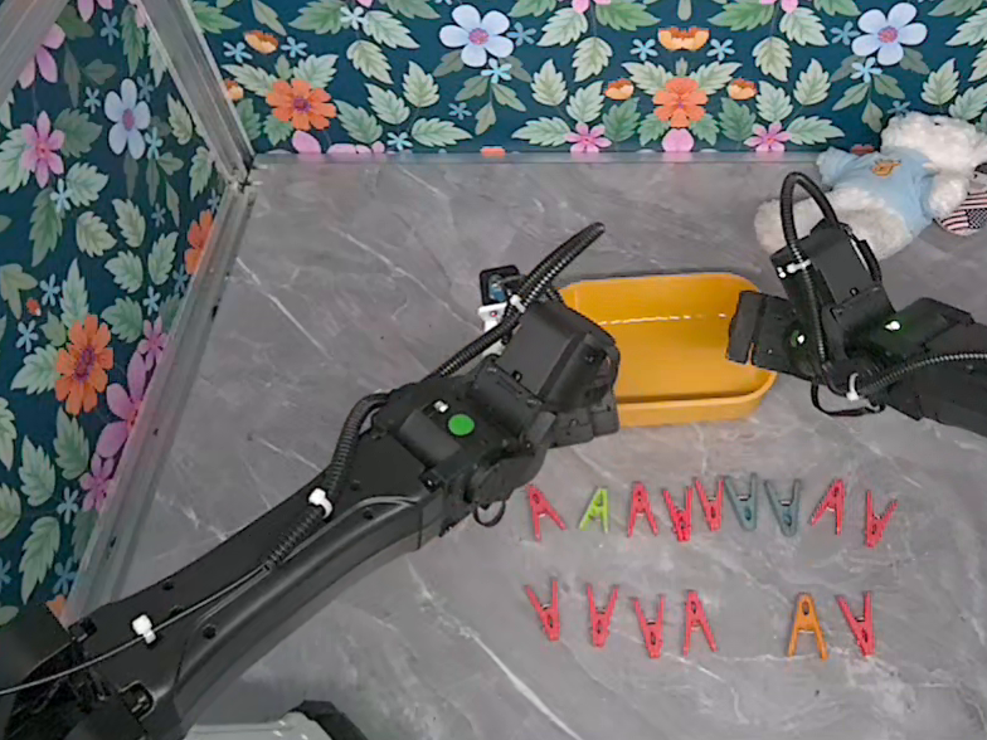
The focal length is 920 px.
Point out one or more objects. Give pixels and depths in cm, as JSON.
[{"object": "orange clothespin lower row", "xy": [806, 618], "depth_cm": 84.3}, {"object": "red clothespin row", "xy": [538, 502], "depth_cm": 91.9}, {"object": "red clothespin row", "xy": [875, 525], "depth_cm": 90.1}]
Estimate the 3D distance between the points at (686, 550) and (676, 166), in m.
0.524
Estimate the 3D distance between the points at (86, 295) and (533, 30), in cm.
56.8
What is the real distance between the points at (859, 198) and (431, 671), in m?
0.682
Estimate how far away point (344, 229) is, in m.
1.162
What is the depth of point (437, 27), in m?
1.105
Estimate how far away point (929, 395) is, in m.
0.625
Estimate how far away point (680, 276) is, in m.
1.081
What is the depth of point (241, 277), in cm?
110.7
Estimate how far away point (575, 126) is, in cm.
122.6
